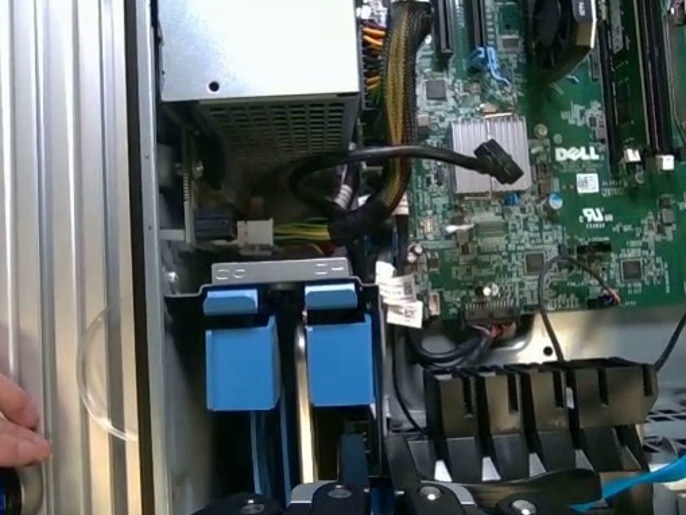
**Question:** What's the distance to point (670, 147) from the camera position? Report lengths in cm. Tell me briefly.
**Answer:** 31cm.

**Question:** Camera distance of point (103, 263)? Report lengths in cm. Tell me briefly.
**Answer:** 33cm or so.

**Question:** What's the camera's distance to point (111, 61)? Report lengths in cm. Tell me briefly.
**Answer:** Point (111, 61) sits about 34cm away.

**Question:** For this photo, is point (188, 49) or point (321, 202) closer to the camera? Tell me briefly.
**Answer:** Point (188, 49) is in front.

